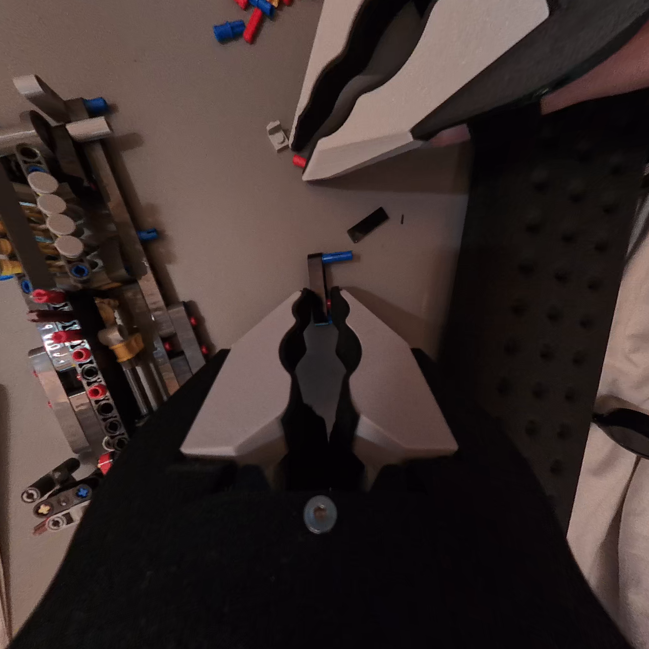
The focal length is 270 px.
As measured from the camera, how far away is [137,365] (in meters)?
0.14

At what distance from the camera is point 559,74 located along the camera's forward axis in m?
0.07

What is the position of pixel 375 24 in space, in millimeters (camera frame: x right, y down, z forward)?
(19, -111, 100)

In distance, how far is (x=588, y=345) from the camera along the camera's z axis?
15.4 cm

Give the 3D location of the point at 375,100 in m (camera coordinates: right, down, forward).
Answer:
(0.019, -0.083, 0.101)

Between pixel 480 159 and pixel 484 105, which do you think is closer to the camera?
pixel 484 105

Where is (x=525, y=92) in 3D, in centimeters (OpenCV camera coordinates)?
(5.6, -6.5, 7.6)

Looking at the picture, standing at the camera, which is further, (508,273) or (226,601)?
(508,273)

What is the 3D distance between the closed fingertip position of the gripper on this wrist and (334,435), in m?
0.08

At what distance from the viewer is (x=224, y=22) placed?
0.457 feet

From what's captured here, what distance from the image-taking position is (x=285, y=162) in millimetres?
148

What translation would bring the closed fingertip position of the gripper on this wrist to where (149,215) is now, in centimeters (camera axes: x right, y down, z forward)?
(-9.0, -4.2, -1.2)

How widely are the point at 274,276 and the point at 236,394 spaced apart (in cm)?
8.6

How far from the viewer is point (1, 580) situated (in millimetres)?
140

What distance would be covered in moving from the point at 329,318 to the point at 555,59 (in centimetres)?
11.8

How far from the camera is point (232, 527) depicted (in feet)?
0.16

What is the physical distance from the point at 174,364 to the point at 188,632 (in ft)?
0.39

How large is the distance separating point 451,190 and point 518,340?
9.3cm

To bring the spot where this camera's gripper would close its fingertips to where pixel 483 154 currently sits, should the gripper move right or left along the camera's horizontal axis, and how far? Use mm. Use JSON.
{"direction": "right", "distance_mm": 88}

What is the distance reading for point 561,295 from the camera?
0.491 feet

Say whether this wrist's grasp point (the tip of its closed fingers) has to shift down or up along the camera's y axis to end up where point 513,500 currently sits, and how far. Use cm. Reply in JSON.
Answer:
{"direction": "down", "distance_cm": 5.0}

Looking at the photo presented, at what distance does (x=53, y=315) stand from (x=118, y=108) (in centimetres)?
11.0

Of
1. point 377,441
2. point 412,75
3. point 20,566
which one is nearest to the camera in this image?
point 377,441

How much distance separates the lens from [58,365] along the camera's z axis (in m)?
0.13

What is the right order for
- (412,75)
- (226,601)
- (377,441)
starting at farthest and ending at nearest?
(412,75), (377,441), (226,601)

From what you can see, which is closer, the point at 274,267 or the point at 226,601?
the point at 226,601

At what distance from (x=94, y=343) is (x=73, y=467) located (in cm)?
7.2
